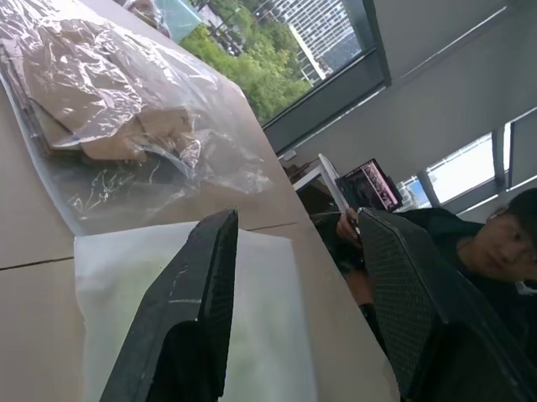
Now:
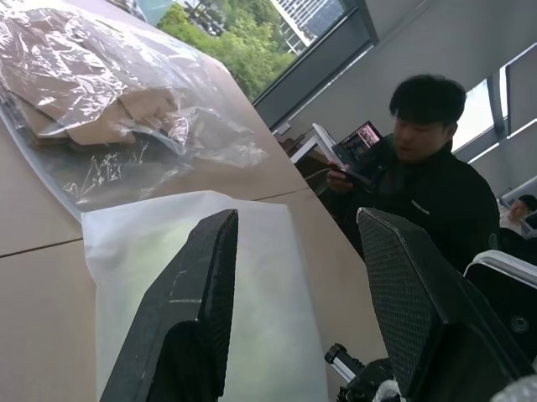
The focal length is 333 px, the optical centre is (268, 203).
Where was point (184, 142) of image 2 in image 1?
[194, 165]
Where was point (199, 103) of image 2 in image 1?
[213, 126]
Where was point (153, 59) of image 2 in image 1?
[174, 78]
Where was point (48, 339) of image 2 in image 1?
[29, 366]
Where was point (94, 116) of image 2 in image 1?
[110, 132]
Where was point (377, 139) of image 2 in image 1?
[380, 177]
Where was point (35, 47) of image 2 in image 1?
[63, 57]
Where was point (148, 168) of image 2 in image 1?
[155, 189]
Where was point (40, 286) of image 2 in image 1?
[30, 306]
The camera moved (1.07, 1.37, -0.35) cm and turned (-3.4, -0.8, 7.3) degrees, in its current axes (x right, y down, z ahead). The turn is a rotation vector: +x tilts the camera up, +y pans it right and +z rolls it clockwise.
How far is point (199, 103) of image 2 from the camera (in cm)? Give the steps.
Match in image 1: (213, 126)
Lens distortion: small
Corrected for the turn = (213, 126) rotated by (3.4, 0.8, -7.3) degrees = (206, 113)
Parallax in y = 113 − 103 = 10 px
Pixels from centre = 113 − 203 = -90 px
Depth = (focal length × move down − pixels from centre × move ahead) / parallax = (333 × 1.37 − (-90) × (-0.35)) / 10 = (456.21 − 31.5) / 10 = 424.71 / 10 = 42.5 cm
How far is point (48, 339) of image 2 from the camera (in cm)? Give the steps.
Match in image 1: (29, 366)
Lens distortion: small
Corrected for the turn = (29, 366) rotated by (3.4, 0.8, -7.3) degrees = (63, 368)
Parallax in y = 368 − 339 = 29 px
Pixels from centre = 368 − 203 = 165 px
Depth = (focal length × move down − pixels from centre × move ahead) / parallax = (333 × 1.37 − 165 × (-0.35)) / 29 = (456.21 − (-57.75)) / 29 = 513.96 / 29 = 17.7 cm
